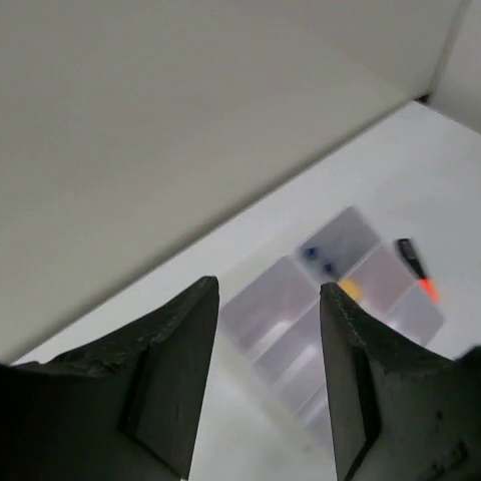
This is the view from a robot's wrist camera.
Projected onto the approach axis, the distance from the fingertips to the orange highlighter near [406, 250] comes to 24.9 centimeters.
The orange highlighter near [406, 250] is positioned to the gripper's right.
